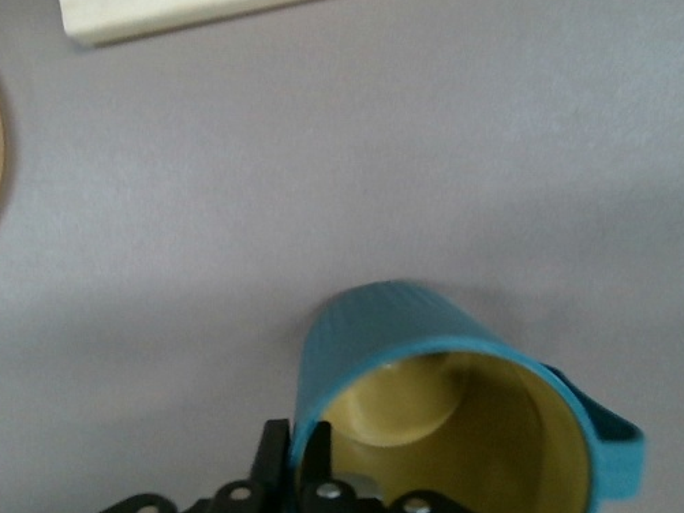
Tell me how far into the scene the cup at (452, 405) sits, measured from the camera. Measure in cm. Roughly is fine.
22 cm
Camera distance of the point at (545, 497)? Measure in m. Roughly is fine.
0.16 m
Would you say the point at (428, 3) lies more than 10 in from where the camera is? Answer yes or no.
No
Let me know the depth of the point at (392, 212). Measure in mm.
223 mm
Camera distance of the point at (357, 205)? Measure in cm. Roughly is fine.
22 cm
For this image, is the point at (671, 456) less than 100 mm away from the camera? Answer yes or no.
No
